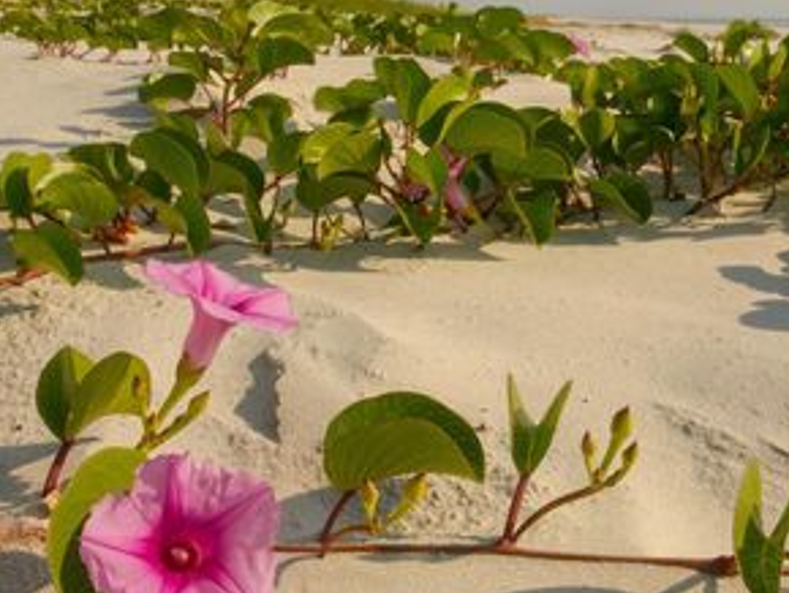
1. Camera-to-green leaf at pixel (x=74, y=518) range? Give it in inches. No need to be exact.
18
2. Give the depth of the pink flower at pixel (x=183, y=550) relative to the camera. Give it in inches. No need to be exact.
19
